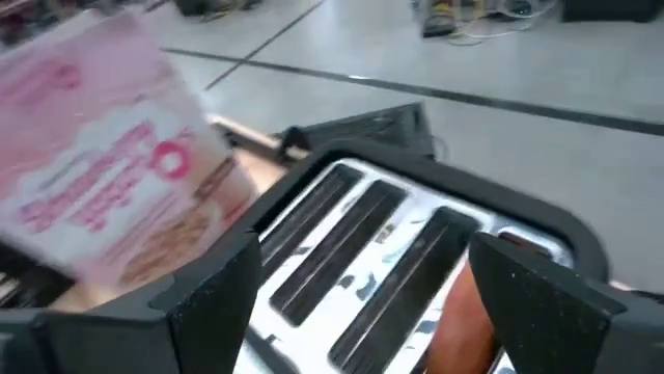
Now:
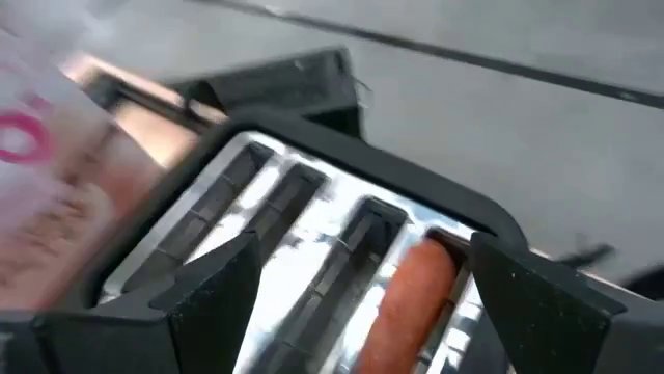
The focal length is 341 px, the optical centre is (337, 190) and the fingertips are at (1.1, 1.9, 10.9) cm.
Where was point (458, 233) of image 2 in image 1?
[532, 240]
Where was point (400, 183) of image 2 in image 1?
[474, 195]
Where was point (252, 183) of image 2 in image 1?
[340, 197]
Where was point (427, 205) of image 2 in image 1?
[502, 213]
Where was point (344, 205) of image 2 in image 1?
[422, 215]
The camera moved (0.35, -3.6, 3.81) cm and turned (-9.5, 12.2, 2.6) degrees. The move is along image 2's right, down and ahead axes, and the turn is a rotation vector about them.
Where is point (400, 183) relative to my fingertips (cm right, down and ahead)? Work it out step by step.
Same point in image 1: (474, 195)
Lens distortion: small
Without the rotation = (474, 195) rotated by (9.5, -12.2, -2.6) degrees = (395, 135)
Disparity in y = 135 − 183 = -48 px
Pixels from centre = 135 − 190 = -55 px
Depth = (focal length × move down − pixels from centre × move ahead) ÷ disparity = (341 × (-3.6) − (-55) × 3.81) ÷ (-48) = (-1227.6 − (-209.55)) ÷ (-48) = -1018.05 ÷ (-48) = 21.2 cm
Right of the camera = (x − centre x) × depth ÷ focal length = (400 − 337) × 21.2 ÷ 341 = 3.9 cm
Down from the camera = (y − centre y) × depth ÷ focal length = (183 − 190) × 21.2 ÷ 341 = -0.4 cm
Offset = (right, down, depth) − fingertips = (3.9, -0.4, 21.2) − (1.1, 1.9, 10.9) = (2.8, -2.3, 10.3) cm
Between the fingers? no
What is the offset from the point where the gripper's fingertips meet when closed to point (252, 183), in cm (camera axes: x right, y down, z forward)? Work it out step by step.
Same point in image 1: (340, 197)
Lens distortion: small
Without the rotation = (340, 197) rotated by (9.5, -12.2, -2.6) degrees = (265, 141)
Disparity in y = 141 − 183 = -42 px
Pixels from centre = 141 − 190 = -49 px
Depth = (focal length × move down − pixels from centre × move ahead) ÷ disparity = (341 × (-3.6) − (-49) × 3.81) ÷ (-42) = (-1227.6 − (-186.69)) ÷ (-42) = -1040.91 ÷ (-42) = 24.8 cm
Right of the camera = (x − centre x) × depth ÷ focal length = (252 − 337) × 24.8 ÷ 341 = -6.2 cm
Down from the camera = (y − centre y) × depth ÷ focal length = (183 − 190) × 24.8 ÷ 341 = -0.5 cm
Offset = (right, down, depth) − fingertips = (-6.2, -0.5, 24.8) − (1.1, 1.9, 10.9) = (-7.3, -2.4, 13.9) cm
Between the fingers? no
